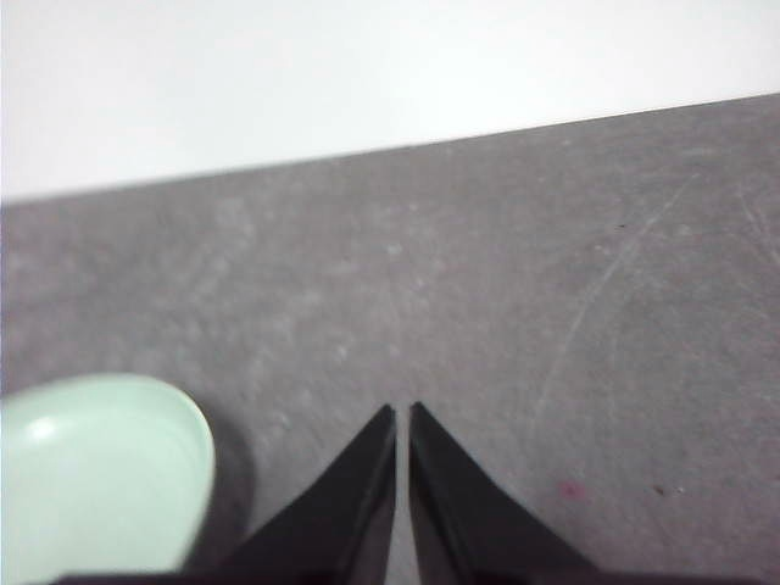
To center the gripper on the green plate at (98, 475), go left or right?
left
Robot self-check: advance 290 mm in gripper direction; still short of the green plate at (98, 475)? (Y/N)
N.
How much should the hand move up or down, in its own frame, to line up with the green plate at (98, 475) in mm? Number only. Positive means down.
132
